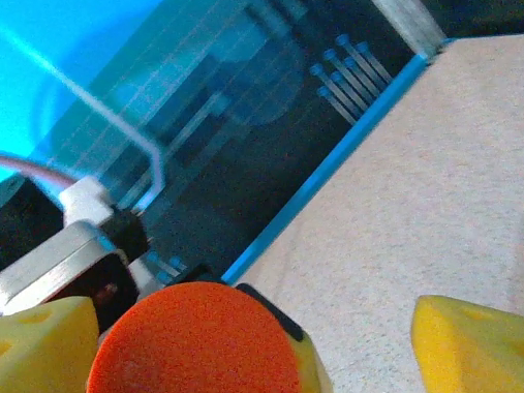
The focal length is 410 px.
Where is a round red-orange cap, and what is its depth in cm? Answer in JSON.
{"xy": [198, 345], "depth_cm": 9.8}
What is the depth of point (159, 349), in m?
0.10
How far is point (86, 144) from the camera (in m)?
0.68
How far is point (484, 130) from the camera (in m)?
0.51
